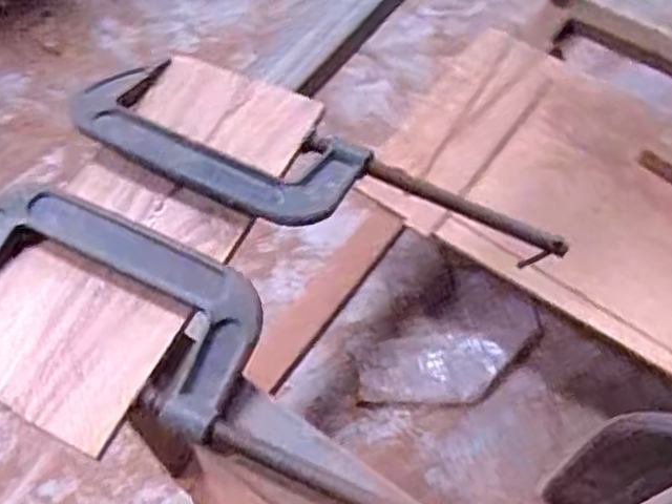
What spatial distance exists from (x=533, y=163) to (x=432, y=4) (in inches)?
25.44

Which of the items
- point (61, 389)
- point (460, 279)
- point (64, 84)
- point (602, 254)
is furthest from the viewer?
point (64, 84)

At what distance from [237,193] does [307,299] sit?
0.62 m

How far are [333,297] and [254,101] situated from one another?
57.8 cm

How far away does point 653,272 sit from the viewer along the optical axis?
117.6 centimetres

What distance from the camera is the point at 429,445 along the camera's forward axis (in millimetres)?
1226

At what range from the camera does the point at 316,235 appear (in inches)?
55.22

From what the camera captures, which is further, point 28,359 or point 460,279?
point 460,279

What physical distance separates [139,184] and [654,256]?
2.954ft

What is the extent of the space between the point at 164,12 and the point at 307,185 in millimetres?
1262

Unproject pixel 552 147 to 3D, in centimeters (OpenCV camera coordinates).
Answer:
(36.8, -17.8, 127.4)

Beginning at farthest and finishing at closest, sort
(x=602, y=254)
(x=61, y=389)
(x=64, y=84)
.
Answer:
(x=64, y=84)
(x=602, y=254)
(x=61, y=389)

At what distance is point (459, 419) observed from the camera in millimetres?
1236

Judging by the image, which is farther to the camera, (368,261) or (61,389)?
(368,261)

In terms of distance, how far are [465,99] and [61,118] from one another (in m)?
0.82

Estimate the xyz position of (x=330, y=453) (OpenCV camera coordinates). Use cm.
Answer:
(-0.4, 13.5, 49.4)

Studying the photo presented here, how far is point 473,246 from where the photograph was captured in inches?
47.14

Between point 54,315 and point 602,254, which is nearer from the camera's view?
point 54,315

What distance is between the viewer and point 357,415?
4.100 ft

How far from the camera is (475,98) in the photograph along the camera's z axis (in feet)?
4.35

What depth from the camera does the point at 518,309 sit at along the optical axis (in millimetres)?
1341

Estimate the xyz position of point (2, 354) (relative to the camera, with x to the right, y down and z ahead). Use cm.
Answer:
(-23.2, 7.1, 50.0)

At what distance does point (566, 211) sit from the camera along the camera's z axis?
123.1 centimetres
